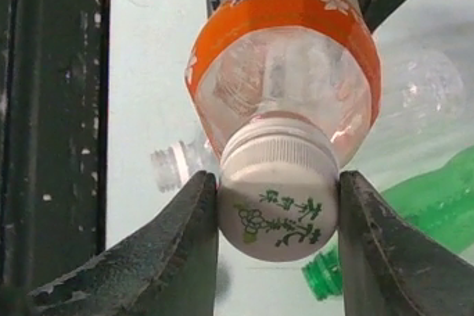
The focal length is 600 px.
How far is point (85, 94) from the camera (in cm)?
41.2
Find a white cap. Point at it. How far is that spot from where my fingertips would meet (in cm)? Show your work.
Where the fingertips would meet: pixel (277, 182), depth ~ 14.9 cm
White cap: pixel (277, 185), depth ~ 13.6 cm
Ahead = object depth - fingertip depth = 13.6 - 14.9 = -1.3 cm
Right of the fingertips ~ 0.0 cm
Down from the fingertips ~ -0.1 cm
Distance = sqrt(ahead**2 + right**2 + down**2) = sqrt((-1.3)**2 + 0.0**2 + (-0.1)**2) = 1.3 cm
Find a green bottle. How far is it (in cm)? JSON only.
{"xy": [464, 203], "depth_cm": 38.2}
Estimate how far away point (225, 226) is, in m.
0.14
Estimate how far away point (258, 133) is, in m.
0.14
